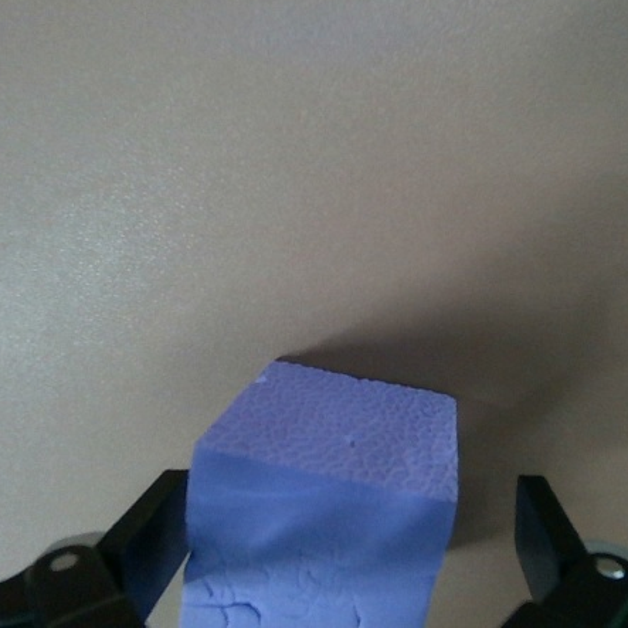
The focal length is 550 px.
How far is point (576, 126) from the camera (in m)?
0.146
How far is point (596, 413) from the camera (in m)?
0.169
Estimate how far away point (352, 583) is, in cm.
12.5
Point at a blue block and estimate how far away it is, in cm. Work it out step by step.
Pixel: (323, 486)
Opposite edges: (189, 493), (455, 506)
Size in the image = √((455 - 189)² + (506 - 493)²) = 266 px
True size ≈ 6.0 cm
Distance = focal length · true size / size in the image = 550 · 6.0 / 266 = 12.4 cm
